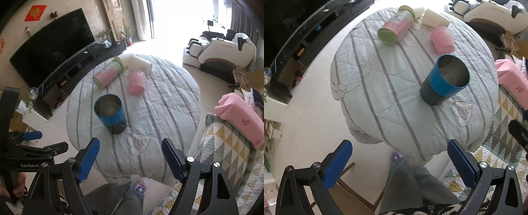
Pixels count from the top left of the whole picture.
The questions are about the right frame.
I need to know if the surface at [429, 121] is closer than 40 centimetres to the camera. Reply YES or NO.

YES

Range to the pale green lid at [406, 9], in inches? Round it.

11 inches

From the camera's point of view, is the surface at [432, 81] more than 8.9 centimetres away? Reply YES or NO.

YES

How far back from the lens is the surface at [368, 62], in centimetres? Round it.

29 centimetres

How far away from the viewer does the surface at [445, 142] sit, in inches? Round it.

10 inches

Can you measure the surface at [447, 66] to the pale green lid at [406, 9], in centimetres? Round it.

27 centimetres

